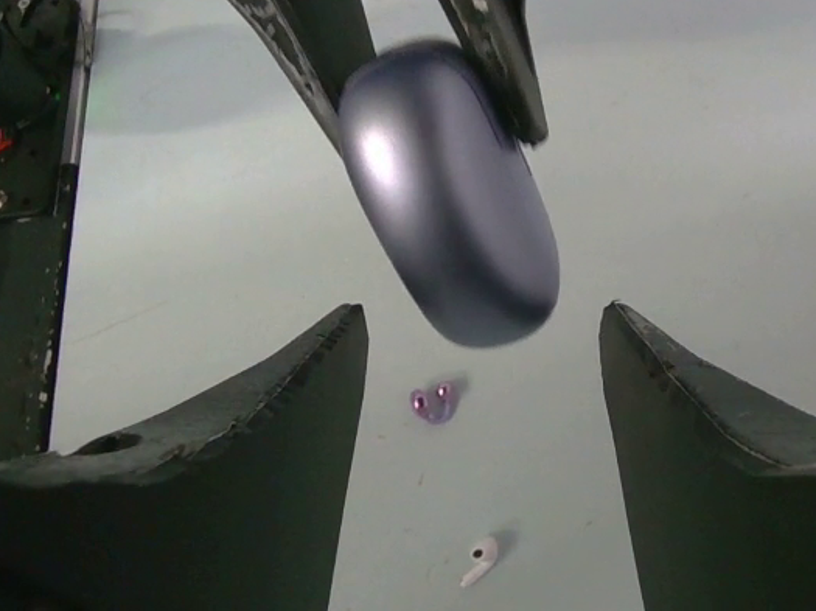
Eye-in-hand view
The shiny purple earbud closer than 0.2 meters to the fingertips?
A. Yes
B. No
B. No
